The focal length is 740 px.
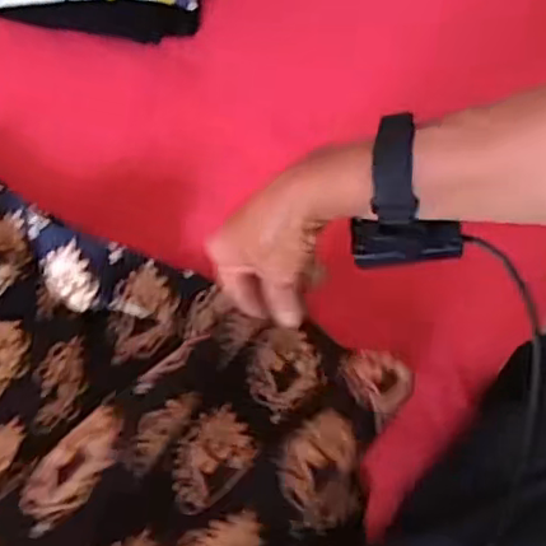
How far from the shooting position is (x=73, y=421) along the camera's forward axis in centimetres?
63.1

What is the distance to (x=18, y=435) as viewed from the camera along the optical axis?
564mm

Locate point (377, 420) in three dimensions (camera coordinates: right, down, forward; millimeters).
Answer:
(83, 123, 652)

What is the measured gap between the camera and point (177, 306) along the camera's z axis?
70.9cm

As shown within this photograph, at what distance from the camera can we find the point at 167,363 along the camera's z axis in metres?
0.571

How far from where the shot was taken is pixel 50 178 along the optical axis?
832mm

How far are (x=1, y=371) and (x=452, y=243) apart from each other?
37.1 cm

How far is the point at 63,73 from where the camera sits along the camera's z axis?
814mm

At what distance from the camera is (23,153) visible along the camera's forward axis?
816 mm

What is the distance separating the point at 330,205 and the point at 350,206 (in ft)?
0.043

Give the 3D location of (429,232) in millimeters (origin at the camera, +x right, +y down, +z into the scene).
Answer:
(95, -26, 489)

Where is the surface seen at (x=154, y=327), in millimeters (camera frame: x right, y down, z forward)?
(-117, 53, 711)

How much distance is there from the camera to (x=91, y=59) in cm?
82.1

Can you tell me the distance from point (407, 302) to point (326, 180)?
0.304 meters

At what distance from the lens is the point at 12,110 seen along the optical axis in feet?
2.624
